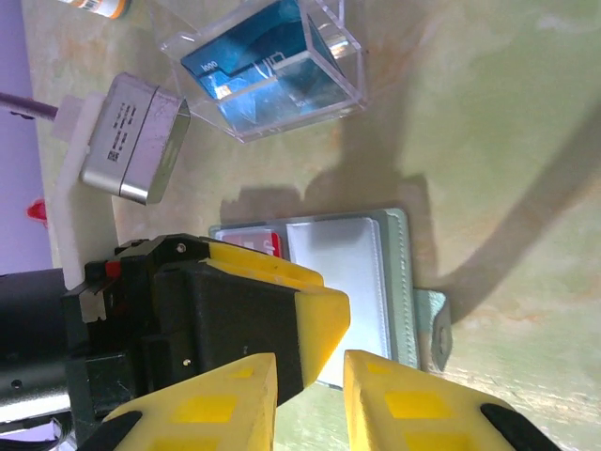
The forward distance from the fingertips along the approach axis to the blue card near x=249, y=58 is 14 cm.
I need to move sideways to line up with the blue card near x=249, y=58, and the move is 3 cm to the left.
